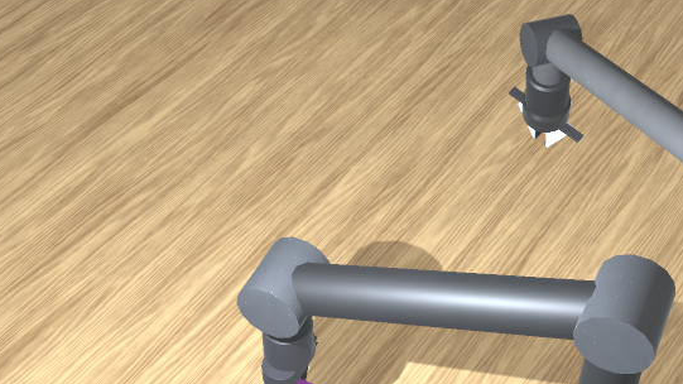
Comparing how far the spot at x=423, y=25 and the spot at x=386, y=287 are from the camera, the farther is the spot at x=423, y=25.
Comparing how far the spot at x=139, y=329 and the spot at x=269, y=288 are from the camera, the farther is the spot at x=139, y=329.
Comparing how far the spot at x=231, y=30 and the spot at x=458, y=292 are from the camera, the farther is the spot at x=231, y=30.
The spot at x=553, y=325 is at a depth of 1.06 m.
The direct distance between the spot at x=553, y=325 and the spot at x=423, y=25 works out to 1.36 m.
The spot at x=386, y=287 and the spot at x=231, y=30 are 1.29 m apart.
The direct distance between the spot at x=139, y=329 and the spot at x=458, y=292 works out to 0.80 m.
